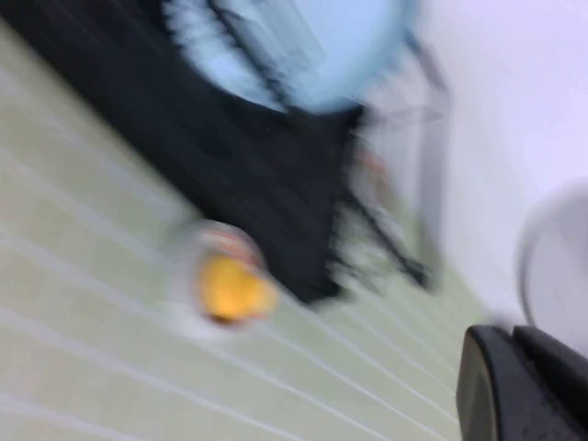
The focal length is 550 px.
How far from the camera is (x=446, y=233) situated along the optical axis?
3.154 feet

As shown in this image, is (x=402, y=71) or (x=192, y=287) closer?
(x=192, y=287)

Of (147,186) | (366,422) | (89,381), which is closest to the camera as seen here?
(89,381)

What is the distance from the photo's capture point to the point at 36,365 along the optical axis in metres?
0.350

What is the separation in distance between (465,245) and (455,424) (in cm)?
31.4

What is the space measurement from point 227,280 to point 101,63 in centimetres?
19.6

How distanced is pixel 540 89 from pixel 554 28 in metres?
0.089

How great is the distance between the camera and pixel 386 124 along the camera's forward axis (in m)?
0.787

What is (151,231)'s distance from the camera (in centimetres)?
46.1

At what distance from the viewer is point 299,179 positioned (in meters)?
0.582

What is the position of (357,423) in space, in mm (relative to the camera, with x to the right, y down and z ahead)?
(83, 241, 690)

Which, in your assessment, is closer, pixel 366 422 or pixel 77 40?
pixel 77 40

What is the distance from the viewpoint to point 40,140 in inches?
15.33

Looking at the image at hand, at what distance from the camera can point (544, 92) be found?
0.713 metres

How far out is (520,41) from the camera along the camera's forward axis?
65.8 centimetres

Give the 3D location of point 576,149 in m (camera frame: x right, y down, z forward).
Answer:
(0.399, -0.111, 0.781)

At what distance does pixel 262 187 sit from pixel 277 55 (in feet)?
0.429

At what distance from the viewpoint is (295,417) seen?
577 mm

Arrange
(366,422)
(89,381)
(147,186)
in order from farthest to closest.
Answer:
(366,422)
(147,186)
(89,381)

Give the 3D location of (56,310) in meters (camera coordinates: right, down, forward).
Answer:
(-0.156, 0.054, 0.372)

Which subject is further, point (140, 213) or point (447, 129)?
point (447, 129)

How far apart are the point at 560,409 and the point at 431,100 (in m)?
0.710

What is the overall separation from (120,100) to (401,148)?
49.5 centimetres
